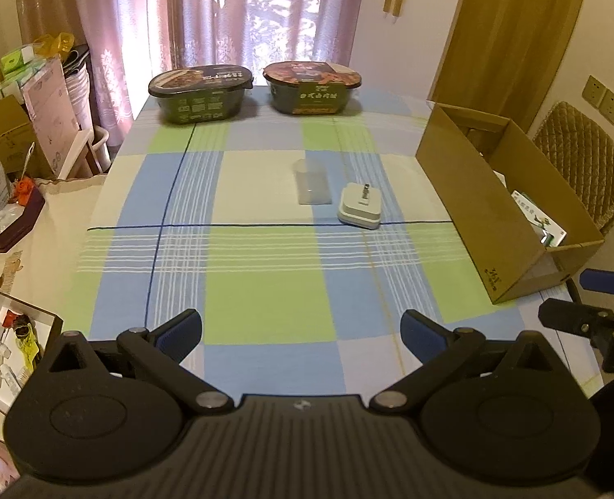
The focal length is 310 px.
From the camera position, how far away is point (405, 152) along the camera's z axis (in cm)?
58.0

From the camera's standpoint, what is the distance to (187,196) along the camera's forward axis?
0.436m

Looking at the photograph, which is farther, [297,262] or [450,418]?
[297,262]

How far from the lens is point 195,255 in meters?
0.378

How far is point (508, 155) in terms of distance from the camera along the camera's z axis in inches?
21.00

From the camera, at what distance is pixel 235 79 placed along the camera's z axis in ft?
1.679

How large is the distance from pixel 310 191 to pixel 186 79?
341 mm

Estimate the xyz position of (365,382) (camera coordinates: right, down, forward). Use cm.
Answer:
(6.4, 14.5, 30.6)

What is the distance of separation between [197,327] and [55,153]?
1216mm

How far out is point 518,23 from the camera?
0.538 m

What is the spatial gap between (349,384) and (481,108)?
938 millimetres

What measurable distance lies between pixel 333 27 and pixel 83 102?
4.250 ft

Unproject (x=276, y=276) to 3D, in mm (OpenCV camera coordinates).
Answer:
(-38, 34, 376)

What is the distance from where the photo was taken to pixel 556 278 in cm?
37.5

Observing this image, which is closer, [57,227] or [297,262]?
[297,262]

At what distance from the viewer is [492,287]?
0.382 metres

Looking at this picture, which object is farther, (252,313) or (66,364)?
(252,313)

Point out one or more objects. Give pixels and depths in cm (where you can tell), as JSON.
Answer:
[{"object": "white plug adapter", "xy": [360, 211], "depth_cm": 42.6}, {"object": "clear plastic cup", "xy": [313, 182]}]
